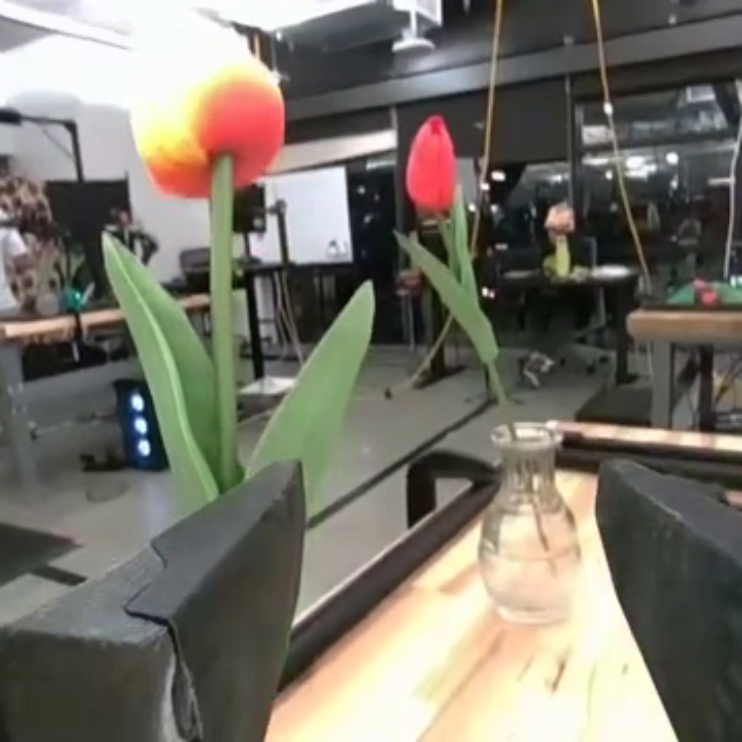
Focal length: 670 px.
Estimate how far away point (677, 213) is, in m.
4.614
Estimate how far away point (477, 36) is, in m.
5.045
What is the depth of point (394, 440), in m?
3.727
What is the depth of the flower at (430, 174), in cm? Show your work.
Physical size: about 5.1 cm
Endpoints: (430, 118), (430, 211)
Apparent size = 211 - 118 = 93 px
Depth = focal length * physical size / apparent size = 670 * 5.1 / 93 = 36.7 cm
